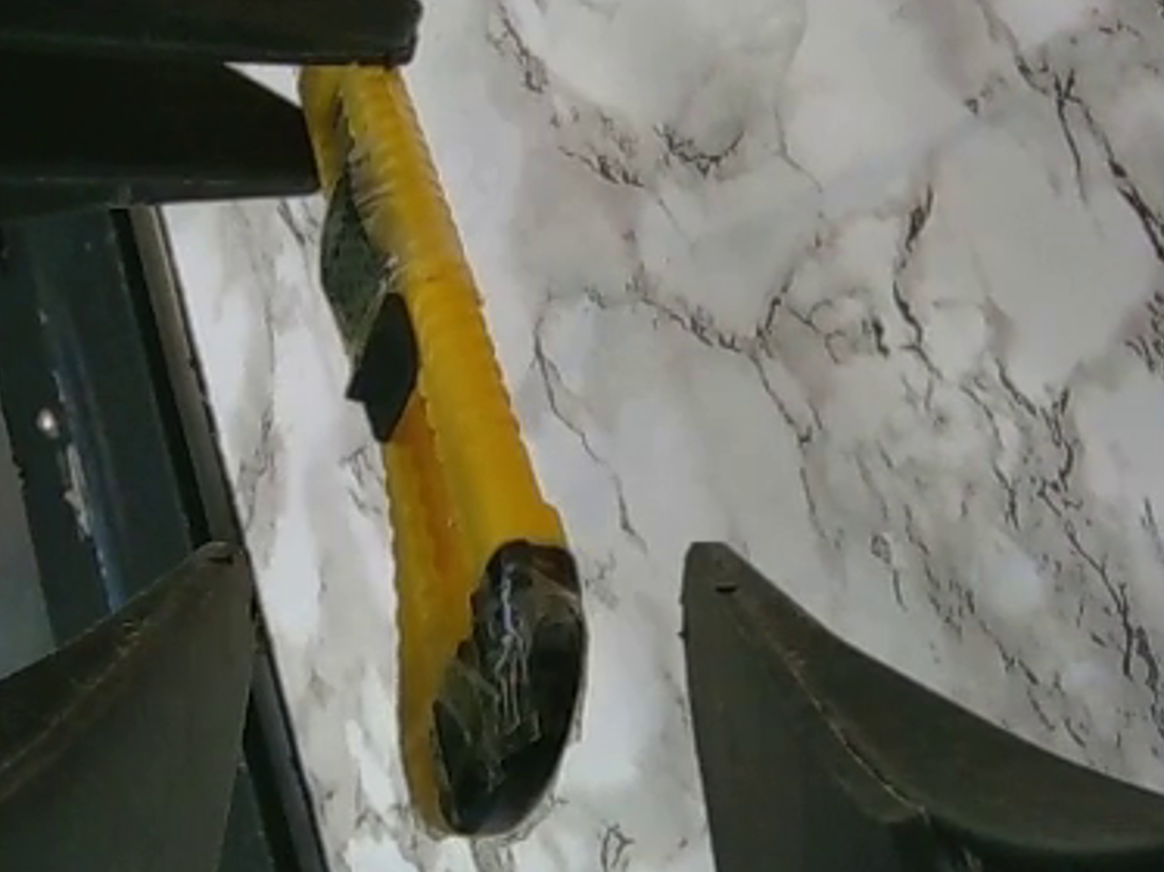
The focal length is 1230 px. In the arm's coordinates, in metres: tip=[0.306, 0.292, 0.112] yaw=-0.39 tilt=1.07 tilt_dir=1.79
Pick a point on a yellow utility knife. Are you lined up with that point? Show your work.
Yellow utility knife: pixel (490, 593)
Where the gripper would land, going straight down: (880, 490)
Error right in the picture ≈ 0.026 m (as if seen from straight overhead; perspective puts the point's pixel left of the landing spot)
Error up in the picture ≈ 0.005 m (as if seen from straight overhead; perspective puts the point's pixel below the landing spot)
Picture right, in the arm's axes = (cos(yaw), sin(yaw)) = (cos(-0.39), sin(-0.39)) = (0.925, -0.380)
Picture up, in the arm's axes = (-sin(yaw), cos(yaw)) = (0.380, 0.925)
Move = error right × picture right + error up × picture up = 0.026 × (0.925, -0.380) + 0.005 × (0.380, 0.925) = (0.026, -0.005) m
Target = tip + move = (0.306, 0.292) + (0.026, -0.005) = (0.332, 0.287) m
Length of the move = √(0.026² + (-0.005)²) = 0.026 m
Lined up (within 0.02 m)? 0.026 ≥ 0.02, so no
